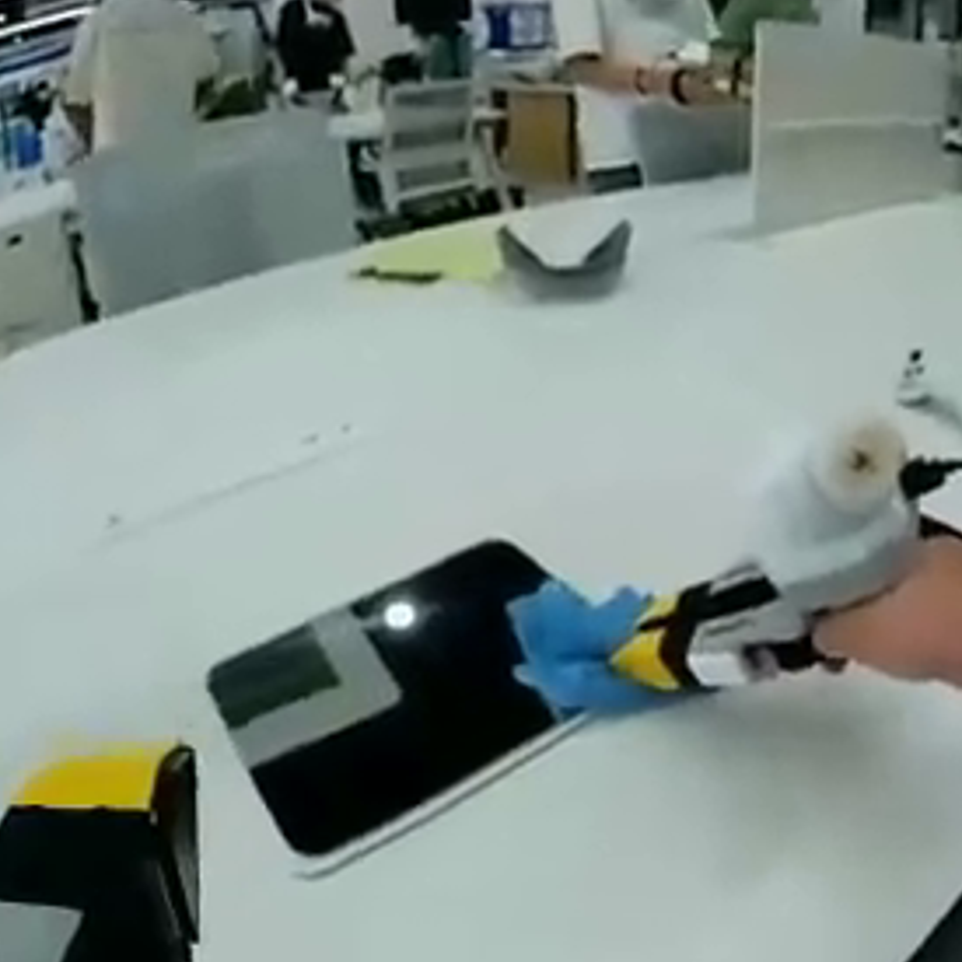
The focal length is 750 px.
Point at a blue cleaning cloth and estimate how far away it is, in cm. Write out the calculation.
Location: (564, 631)
Opposite edges: (582, 596), (595, 711)
Apparent size = √((595 − 582)² + (711 − 596)²) = 116 px
Real size ≈ 6.6 cm
Distance = focal length × real size ÷ apparent size = 750 × 6.6 ÷ 116 = 42.7 cm
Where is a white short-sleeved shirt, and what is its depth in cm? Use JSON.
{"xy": [634, 8], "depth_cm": 143.9}
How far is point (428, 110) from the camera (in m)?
2.961
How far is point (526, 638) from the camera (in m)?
0.417
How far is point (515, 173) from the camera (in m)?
4.858
